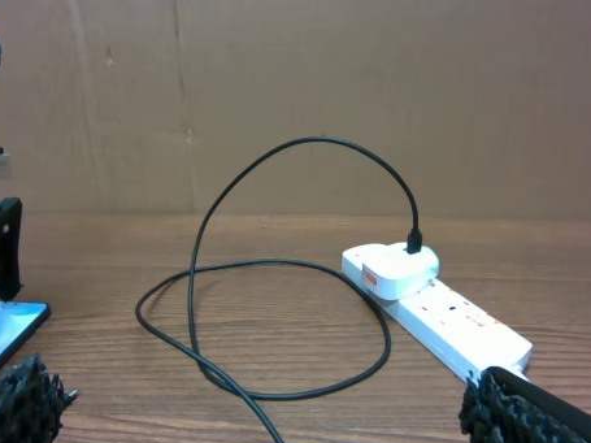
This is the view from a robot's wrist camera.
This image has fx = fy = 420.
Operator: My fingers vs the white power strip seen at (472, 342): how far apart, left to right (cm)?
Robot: 15.7 centimeters to the right.
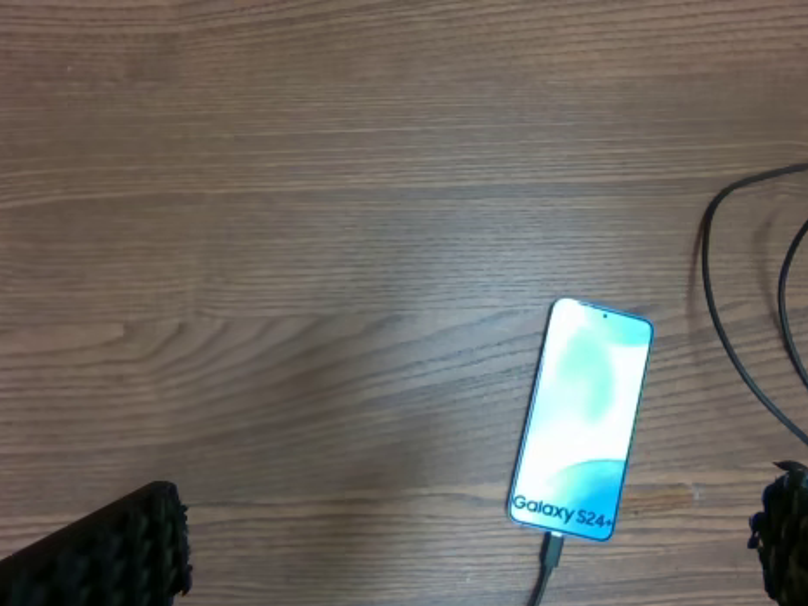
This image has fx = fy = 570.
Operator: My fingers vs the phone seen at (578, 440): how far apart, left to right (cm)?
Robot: 8.4 centimeters to the right.
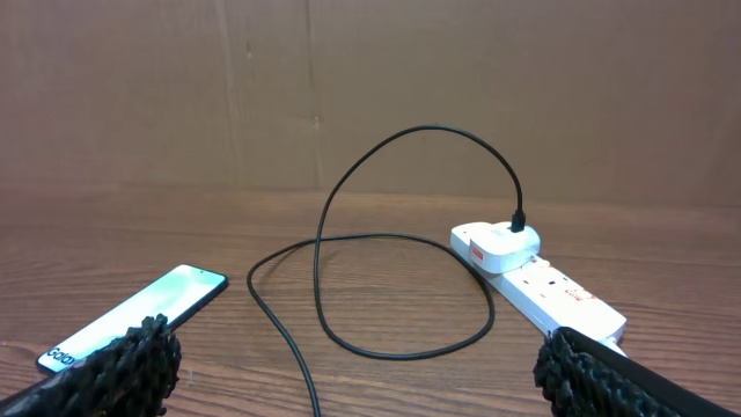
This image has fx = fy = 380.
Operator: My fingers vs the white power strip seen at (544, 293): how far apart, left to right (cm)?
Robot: 16.8 centimeters to the right.
